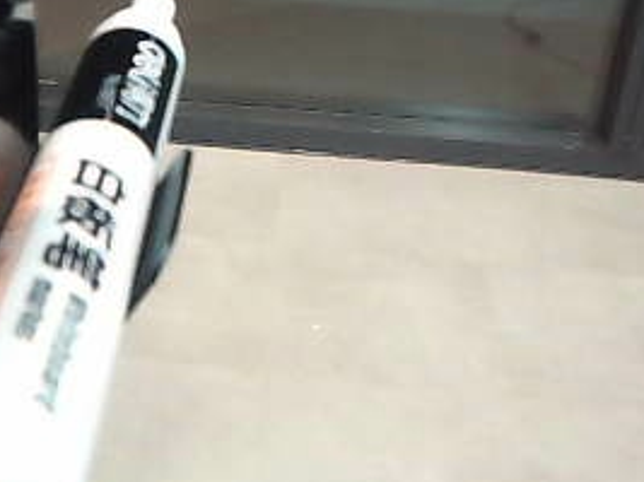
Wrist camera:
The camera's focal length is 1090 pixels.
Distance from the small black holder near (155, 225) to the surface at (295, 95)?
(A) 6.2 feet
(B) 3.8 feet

(A) 6.2 feet

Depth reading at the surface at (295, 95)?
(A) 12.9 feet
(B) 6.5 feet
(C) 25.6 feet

(B) 6.5 feet

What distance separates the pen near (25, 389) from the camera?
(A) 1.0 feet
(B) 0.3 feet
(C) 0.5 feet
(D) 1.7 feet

(B) 0.3 feet

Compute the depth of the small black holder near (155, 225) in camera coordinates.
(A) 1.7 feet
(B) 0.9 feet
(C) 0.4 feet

(C) 0.4 feet

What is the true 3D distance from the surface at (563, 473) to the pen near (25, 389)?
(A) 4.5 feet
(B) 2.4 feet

(A) 4.5 feet

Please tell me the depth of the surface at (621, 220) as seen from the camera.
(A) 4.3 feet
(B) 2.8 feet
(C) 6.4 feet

(C) 6.4 feet

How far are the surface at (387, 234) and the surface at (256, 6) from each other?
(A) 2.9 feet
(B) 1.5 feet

(B) 1.5 feet

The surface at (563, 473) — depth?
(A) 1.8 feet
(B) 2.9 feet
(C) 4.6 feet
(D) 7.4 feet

(C) 4.6 feet

